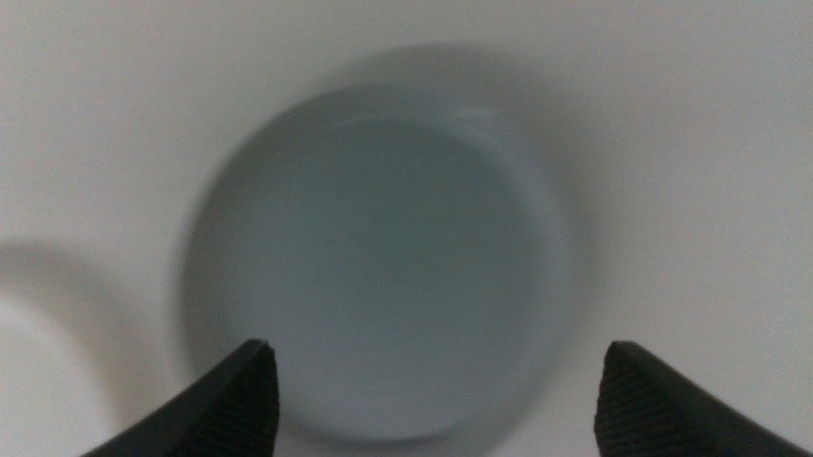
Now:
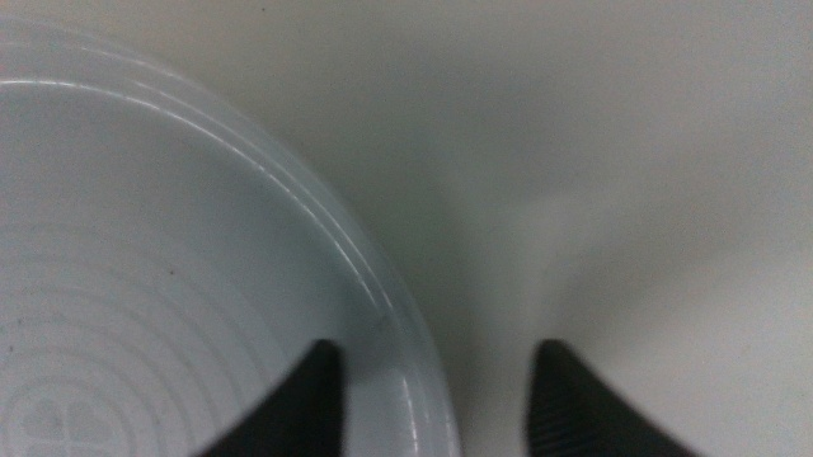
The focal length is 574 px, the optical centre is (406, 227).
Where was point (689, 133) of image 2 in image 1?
[672, 178]
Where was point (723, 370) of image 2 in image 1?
[687, 294]
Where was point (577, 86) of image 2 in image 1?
[622, 152]
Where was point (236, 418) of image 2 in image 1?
on the gripper
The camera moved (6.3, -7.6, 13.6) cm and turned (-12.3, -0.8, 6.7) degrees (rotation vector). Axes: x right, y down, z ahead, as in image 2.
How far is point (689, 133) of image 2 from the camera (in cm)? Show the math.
Same point in image 1: (672, 178)
Lens distortion: small
With the camera's turn undone = (672, 178) rotated by (12.3, 0.8, -6.7) degrees = (680, 15)
Shift in y = 15 - 133 = -118 px
Pixels from centre = 15 - 227 = -212 px
Depth = (focal length · move down - pixels from centre · move ahead) / shift = (574 · (-7.6) - (-212) · 13.6) / (-118) = (-4362.4 - (-2883.2)) / (-118) = -1479.2 / (-118) = 12.5 cm
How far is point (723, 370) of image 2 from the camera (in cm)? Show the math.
Same point in image 1: (687, 294)
Lens distortion: small
With the camera's turn undone = (687, 294) rotated by (12.3, 0.8, -6.7) degrees = (697, 136)
Shift in y = 136 - 370 = -234 px
Pixels from centre = 136 - 227 = -91 px
Depth = (focal length · move down - pixels from centre · move ahead) / shift = (574 · (-7.6) - (-91) · 13.6) / (-234) = (-4362.4 - (-1237.6)) / (-234) = -3124.8 / (-234) = 13.4 cm
